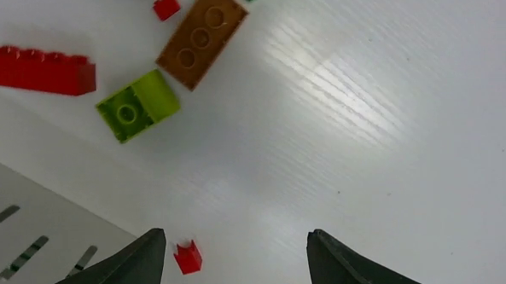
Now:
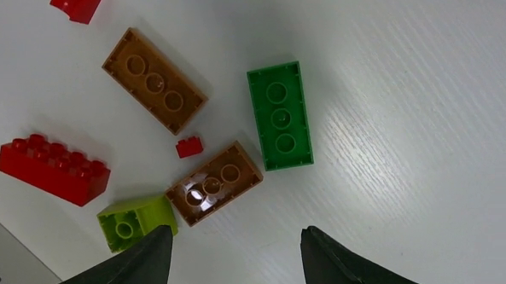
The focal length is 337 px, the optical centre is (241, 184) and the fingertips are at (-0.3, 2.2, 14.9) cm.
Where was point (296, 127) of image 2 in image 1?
out of view
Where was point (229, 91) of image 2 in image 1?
out of view
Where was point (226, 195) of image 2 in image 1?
[218, 43]
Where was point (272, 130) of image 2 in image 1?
out of view
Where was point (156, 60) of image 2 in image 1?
out of view
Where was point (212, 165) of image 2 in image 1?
[194, 14]
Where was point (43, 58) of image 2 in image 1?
out of view
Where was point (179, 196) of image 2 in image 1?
[172, 61]
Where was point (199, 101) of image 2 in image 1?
out of view
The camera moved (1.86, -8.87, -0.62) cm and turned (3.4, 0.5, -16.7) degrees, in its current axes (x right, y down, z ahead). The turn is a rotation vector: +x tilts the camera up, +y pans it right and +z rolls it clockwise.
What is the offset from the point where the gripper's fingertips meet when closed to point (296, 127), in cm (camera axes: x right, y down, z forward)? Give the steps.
In image 1: out of view, so can't triangulate
Depth by eye ≈ 21.2 cm
Right of the camera = (x - centre x) × depth / focal length = (296 - 241) × 21.2 / 337 = 3.5 cm
Down from the camera = (y - centre y) × depth / focal length = (127 - 184) × 21.2 / 337 = -3.6 cm
From the fingertips = (right, down, depth) - fingertips = (3.5, -3.6, 21.2) - (-0.3, 2.2, 14.9) = (3.8, -5.8, 6.3) cm
If I closed now, would that point be between the fingertips? no
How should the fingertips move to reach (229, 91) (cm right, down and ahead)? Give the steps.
In image 1: out of view, so can't triangulate
Depth by eye ≈ 21.8 cm
Right of the camera = (x - centre x) × depth / focal length = (229 - 241) × 21.8 / 337 = -0.8 cm
Down from the camera = (y - centre y) × depth / focal length = (91 - 184) × 21.8 / 337 = -6.0 cm
From the fingertips = (right, down, depth) - fingertips = (-0.8, -6.0, 21.8) - (-0.3, 2.2, 14.9) = (-0.5, -8.2, 6.9) cm
If I closed now, would that point be between the fingertips? no
